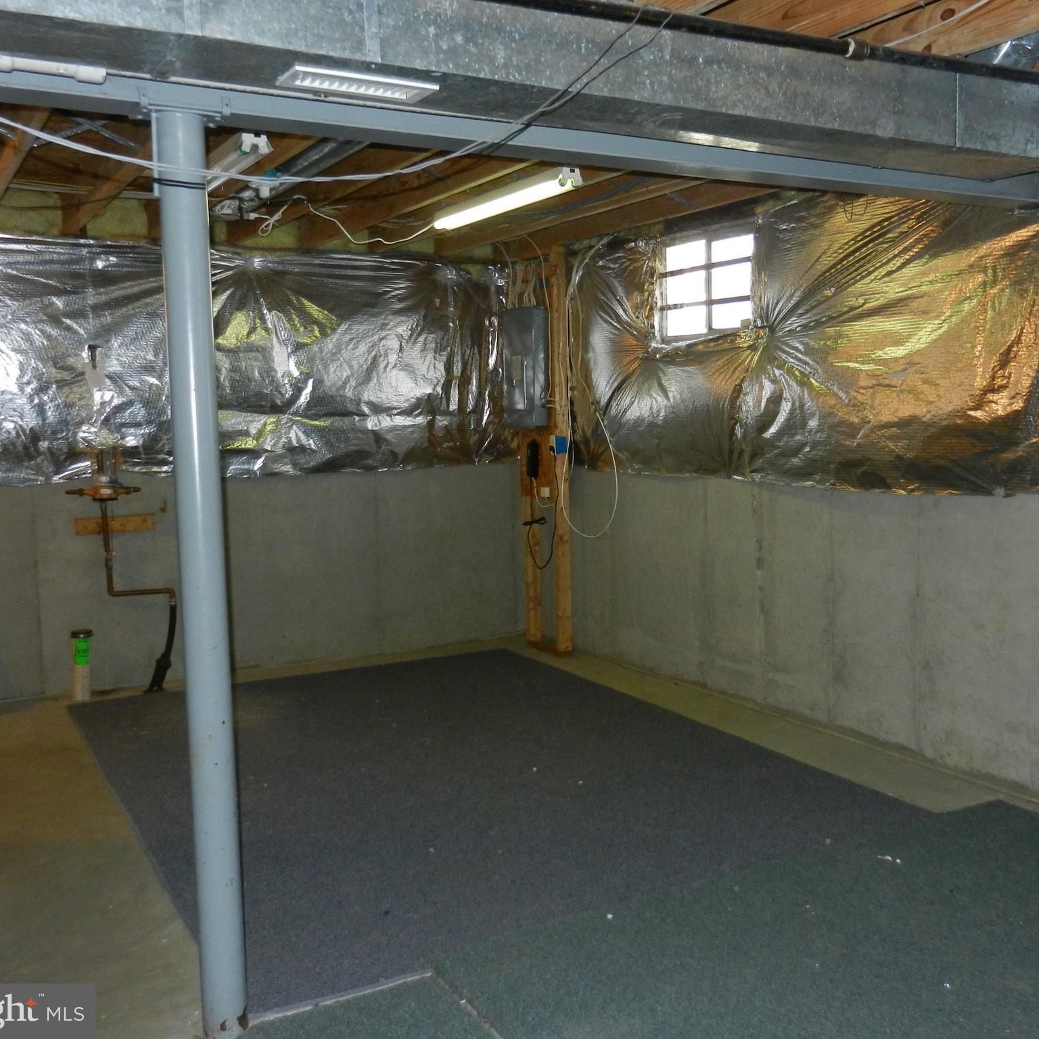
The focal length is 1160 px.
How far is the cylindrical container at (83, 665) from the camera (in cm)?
607.7
